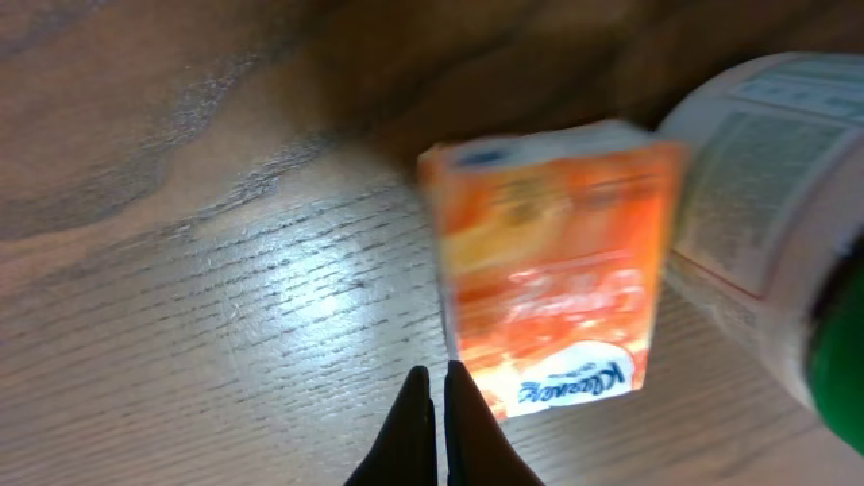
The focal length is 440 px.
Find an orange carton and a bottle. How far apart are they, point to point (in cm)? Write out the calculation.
Orange carton: at (554, 270), depth ≈ 9.3 cm
Bottle: at (770, 189), depth ≈ 7.7 cm
Gap in the image plane ≈ 3.8 cm
Depth gap = 9.3 - 7.7 = 1.6 cm
Straight-line distance = √(gap in the image plane² + depth gap²) = √(3.8² + 1.6²) = 4.1 cm
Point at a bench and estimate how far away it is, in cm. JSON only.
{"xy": [203, 270], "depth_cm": 12.2}
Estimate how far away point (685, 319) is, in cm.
14.9
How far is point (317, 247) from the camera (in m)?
0.122
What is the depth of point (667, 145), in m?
0.089
